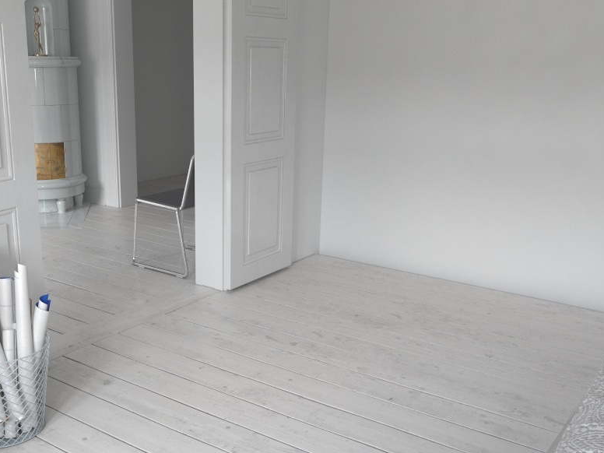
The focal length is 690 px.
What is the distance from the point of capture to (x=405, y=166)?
462 centimetres

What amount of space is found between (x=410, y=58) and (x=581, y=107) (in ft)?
3.56

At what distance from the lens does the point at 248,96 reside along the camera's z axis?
13.1ft

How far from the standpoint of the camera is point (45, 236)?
17.3 feet

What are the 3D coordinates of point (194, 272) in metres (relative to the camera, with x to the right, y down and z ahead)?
(-0.71, 0.31, 4.51)

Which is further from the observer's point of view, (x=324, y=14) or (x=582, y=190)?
(x=324, y=14)

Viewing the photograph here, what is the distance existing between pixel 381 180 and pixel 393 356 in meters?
1.67

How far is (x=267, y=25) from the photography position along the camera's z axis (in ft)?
13.3

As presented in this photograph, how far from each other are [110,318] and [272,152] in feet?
4.63

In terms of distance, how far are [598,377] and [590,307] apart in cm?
240

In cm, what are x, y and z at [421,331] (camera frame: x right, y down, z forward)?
(63, 55, 367)

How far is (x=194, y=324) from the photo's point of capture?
144 inches

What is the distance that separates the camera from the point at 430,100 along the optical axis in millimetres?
4442

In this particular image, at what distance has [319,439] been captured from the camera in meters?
2.59

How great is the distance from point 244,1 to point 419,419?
7.92 feet

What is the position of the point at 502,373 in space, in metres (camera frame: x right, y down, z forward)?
(0.92, 0.68, 3.21)

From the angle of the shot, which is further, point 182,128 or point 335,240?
point 182,128

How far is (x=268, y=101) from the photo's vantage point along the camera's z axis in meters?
4.16

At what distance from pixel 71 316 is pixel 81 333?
27 cm

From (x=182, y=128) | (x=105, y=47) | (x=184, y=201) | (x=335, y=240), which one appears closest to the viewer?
(x=184, y=201)

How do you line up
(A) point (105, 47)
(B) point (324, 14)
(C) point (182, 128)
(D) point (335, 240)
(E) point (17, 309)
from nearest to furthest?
(E) point (17, 309), (B) point (324, 14), (D) point (335, 240), (A) point (105, 47), (C) point (182, 128)

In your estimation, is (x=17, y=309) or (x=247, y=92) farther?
(x=247, y=92)

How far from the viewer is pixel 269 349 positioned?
3.36m
